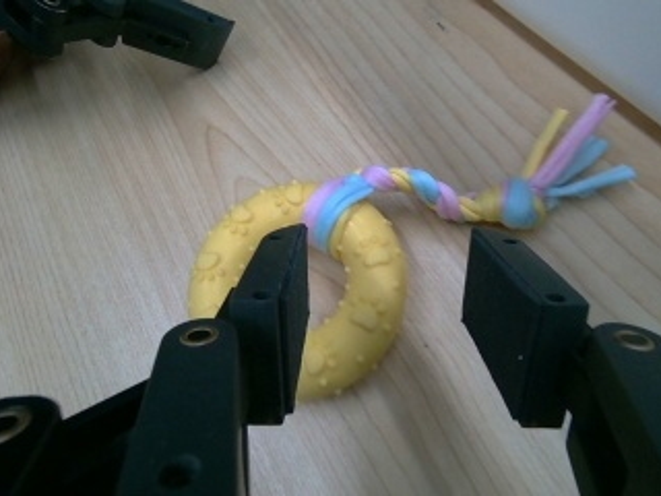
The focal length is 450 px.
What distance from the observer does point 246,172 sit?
17.6 centimetres

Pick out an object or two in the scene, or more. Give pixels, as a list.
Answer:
- yellow ring toy (368, 311)

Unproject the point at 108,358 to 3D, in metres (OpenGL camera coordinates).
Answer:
(-0.075, -0.037, -0.155)

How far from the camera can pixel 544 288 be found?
7.5 cm

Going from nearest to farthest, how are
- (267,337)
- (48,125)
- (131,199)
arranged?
(267,337) → (131,199) → (48,125)

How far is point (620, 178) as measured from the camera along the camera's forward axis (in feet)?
0.456

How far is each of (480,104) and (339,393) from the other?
4.68 inches

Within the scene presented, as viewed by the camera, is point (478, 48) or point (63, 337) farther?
point (478, 48)

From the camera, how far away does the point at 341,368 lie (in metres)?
0.122

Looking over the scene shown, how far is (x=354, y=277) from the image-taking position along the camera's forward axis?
0.428 feet

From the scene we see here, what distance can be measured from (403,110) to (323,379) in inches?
4.29

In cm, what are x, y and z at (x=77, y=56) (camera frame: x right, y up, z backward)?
(-12.2, 9.2, -22.1)

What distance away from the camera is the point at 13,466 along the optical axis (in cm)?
5.1

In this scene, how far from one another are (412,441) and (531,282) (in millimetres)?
72

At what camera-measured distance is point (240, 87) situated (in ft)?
0.639

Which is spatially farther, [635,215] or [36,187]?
[36,187]

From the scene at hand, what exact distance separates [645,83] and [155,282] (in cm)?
17.9

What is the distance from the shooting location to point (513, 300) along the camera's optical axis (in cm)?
7.9
